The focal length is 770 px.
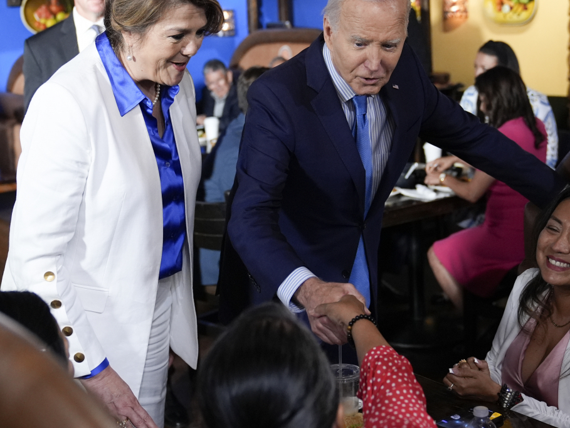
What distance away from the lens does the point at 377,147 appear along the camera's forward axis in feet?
6.39

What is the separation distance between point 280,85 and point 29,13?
446cm

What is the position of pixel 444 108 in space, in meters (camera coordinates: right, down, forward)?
(0.43, -0.29, 2.07)

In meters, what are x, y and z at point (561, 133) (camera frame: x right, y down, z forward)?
(1.79, -0.52, 4.92)

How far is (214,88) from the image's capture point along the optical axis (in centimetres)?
597

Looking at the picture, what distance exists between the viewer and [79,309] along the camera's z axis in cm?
156

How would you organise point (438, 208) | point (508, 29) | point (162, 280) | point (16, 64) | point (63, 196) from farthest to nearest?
point (508, 29), point (16, 64), point (438, 208), point (162, 280), point (63, 196)

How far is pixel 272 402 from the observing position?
2.92 ft

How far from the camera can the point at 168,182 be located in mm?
1758

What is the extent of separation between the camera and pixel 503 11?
7452 mm

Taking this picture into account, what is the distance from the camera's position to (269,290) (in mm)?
1743

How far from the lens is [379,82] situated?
171cm

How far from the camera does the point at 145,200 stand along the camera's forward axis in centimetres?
164

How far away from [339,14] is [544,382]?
1.01 metres

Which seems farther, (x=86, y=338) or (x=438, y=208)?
(x=438, y=208)

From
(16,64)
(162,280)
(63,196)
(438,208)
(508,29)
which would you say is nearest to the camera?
(63,196)

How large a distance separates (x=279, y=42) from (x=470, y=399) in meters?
5.03

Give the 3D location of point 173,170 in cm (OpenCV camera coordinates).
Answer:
(-26, -10, 177)

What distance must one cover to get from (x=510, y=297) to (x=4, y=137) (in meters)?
3.77

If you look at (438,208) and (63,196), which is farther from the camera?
(438,208)

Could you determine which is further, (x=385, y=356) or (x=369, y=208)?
(x=369, y=208)

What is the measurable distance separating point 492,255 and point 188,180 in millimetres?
2005

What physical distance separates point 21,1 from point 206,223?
127 inches
